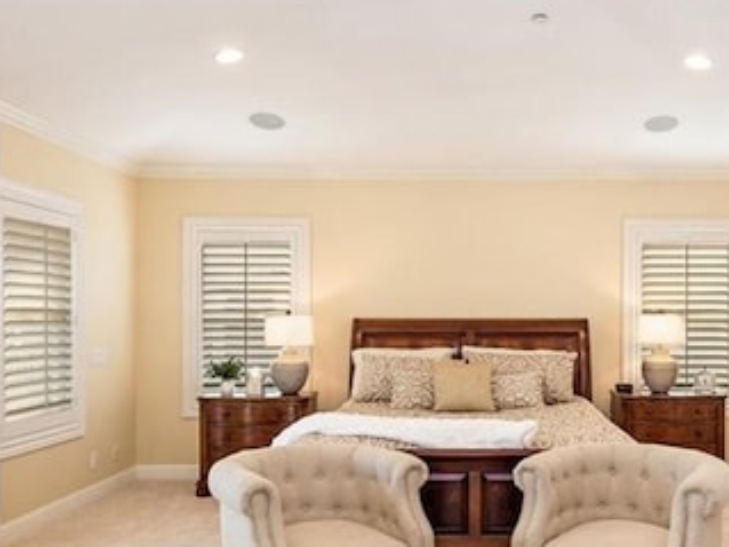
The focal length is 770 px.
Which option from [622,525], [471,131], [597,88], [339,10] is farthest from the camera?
[471,131]

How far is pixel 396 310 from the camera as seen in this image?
20.9 feet

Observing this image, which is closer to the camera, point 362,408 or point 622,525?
point 622,525

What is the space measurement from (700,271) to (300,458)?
4.04 m

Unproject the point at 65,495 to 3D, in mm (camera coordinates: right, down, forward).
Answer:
(-2004, 1518, 5513)

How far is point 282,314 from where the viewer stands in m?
6.43

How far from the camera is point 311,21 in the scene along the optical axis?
3.97 m

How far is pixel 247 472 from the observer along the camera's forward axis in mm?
3079

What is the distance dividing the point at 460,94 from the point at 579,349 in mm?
2329

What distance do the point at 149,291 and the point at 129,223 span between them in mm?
570

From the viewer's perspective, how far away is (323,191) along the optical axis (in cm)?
651

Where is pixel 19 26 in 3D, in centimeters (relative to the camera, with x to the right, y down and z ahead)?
(-162, -117, 402)

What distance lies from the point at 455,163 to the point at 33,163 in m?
2.98

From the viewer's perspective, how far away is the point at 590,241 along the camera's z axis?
6175mm

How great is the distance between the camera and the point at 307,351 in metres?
6.38

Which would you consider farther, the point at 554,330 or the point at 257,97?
the point at 554,330

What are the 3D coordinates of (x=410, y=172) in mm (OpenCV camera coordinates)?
(397, -822, 6416)

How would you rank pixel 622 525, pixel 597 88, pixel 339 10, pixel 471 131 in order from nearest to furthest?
pixel 622 525
pixel 339 10
pixel 597 88
pixel 471 131

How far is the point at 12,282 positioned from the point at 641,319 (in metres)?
4.36

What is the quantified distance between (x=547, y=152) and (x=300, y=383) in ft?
8.53

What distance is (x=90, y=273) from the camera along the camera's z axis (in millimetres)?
5897

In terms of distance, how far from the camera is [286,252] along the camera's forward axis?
6.49 m
